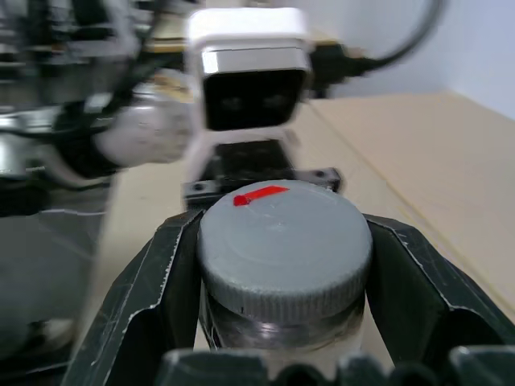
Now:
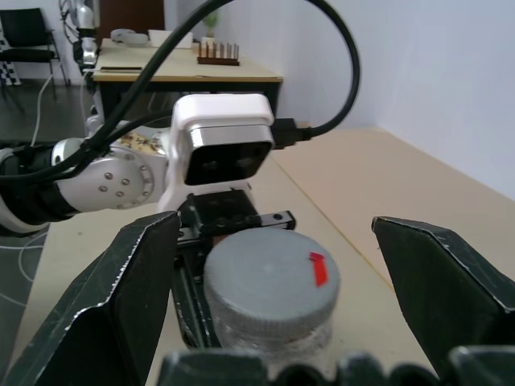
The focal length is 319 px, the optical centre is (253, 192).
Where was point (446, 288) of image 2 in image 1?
on the gripper
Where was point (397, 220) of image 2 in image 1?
on the gripper
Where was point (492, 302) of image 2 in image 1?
on the gripper
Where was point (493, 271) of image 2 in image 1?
on the gripper
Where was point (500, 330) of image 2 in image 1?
on the gripper
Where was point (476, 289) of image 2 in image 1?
on the gripper
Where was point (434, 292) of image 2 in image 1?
on the gripper
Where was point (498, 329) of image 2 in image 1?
on the gripper
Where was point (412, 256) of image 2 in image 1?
on the gripper
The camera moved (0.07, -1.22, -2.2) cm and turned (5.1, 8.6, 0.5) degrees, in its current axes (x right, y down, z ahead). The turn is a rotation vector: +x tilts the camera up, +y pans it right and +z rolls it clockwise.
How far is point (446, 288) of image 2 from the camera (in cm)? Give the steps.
Match in image 1: it moves with the camera, so can't triangulate
Depth ≈ 6.8 cm
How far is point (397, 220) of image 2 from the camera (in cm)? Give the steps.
Match in image 1: it moves with the camera, so can't triangulate
Depth ≈ 9.2 cm
